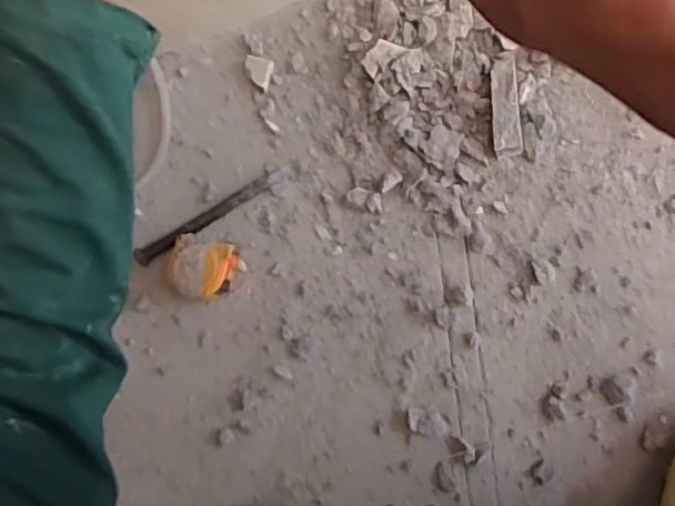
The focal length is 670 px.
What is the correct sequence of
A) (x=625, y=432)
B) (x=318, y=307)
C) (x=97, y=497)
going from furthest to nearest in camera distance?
(x=318, y=307) → (x=625, y=432) → (x=97, y=497)

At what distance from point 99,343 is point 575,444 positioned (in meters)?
0.454

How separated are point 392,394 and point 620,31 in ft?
1.748

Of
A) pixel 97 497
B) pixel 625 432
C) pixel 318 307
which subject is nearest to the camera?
pixel 97 497

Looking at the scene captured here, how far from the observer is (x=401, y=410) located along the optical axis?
65.1cm

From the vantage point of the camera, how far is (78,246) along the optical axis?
1.099ft

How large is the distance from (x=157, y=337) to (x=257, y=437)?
0.497 feet

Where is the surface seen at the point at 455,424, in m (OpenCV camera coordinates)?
(0.114, 0.165, 0.640)

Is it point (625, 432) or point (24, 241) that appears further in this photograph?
point (625, 432)

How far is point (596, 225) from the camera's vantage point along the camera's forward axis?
0.608m

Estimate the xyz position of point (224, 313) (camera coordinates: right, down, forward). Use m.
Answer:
(-0.113, 0.062, 0.704)

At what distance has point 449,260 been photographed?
649 mm

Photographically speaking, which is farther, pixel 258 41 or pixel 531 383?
pixel 258 41

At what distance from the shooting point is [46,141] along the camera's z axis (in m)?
0.304

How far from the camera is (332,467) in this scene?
2.195 ft

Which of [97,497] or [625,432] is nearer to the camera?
[97,497]

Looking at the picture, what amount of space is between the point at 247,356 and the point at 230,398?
4.5 cm

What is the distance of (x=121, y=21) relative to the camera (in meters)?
0.313

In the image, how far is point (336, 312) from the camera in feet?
2.205

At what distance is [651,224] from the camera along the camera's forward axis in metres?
0.593

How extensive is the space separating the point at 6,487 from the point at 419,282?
0.436m

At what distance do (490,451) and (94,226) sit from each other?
445 millimetres

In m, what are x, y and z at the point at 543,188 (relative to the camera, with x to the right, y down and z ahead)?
(0.196, -0.062, 0.621)
